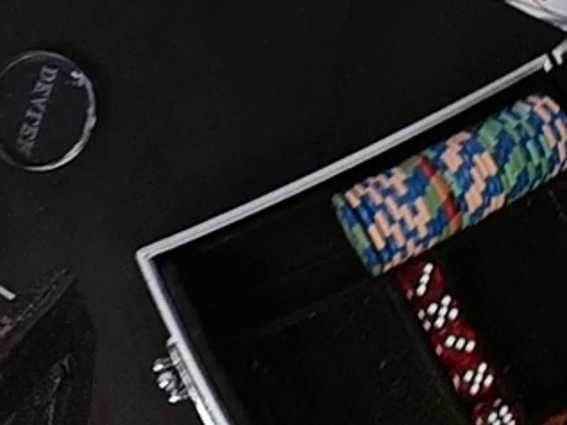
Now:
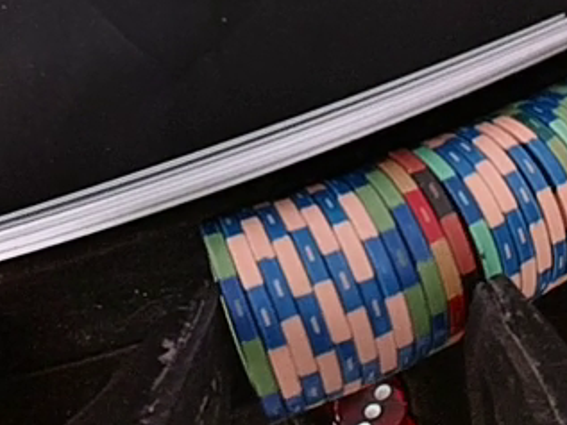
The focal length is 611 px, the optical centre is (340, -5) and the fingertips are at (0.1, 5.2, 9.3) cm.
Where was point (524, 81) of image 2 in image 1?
[472, 116]
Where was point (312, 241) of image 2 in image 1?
[380, 185]
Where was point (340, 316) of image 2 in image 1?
[396, 209]
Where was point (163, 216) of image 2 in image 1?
[314, 188]
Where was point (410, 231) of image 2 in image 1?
[420, 176]
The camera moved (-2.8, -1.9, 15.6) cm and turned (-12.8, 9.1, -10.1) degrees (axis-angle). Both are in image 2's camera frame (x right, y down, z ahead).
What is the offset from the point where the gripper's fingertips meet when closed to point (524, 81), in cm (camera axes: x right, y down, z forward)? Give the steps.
In image 1: (472, 116)
Lens distortion: small
With the camera's turn undone = (472, 116) rotated by (12.8, -9.1, 10.1) degrees = (361, -11)
Parallax in x = 361 - 524 = -163 px
Pixels from centre = 361 - 340 = 21 px
Depth = (focal length * move right - pixels from centre * move ahead) / parallax = (611 * (-2.8) - 21 * 15.6) / (-163) = (-1710.8 - 327.6) / (-163) = -2038.4 / (-163) = 12.5 cm
Right of the camera = (x - centre x) * depth / focal length = (524 - 340) * 12.5 / 611 = 3.8 cm
Down from the camera = (y - centre y) * depth / focal length = (81 - (-5)) * 12.5 / 611 = 1.8 cm
Offset = (right, down, depth) - fingertips = (3.8, 1.8, 12.5) - (0.1, 5.2, 9.3) = (3.7, -3.4, 3.2) cm
Is that point where the fingertips would close? no
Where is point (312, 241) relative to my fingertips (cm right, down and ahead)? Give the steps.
In image 1: (380, 185)
Lens distortion: large, but it has little effect on this depth
With the camera's turn undone = (380, 185) rotated by (12.8, -9.1, 10.1) degrees = (262, 39)
Parallax in y = 39 - 241 = -202 px
Pixels from centre = 39 - (-5) = 44 px
Depth = (focal length * move down - pixels from centre * move ahead) / parallax = (611 * (-1.9) - 44 * 15.6) / (-202) = (-1160.9 - 686.4) / (-202) = -1847.3 / (-202) = 9.1 cm
Right of the camera ~ -0.4 cm
Down from the camera ~ 3.9 cm
Offset = (right, down, depth) - fingertips = (-0.4, 3.9, 9.1) - (0.1, 5.2, 9.3) = (-0.5, -1.3, -0.2) cm
Is that point where the fingertips would close? maybe
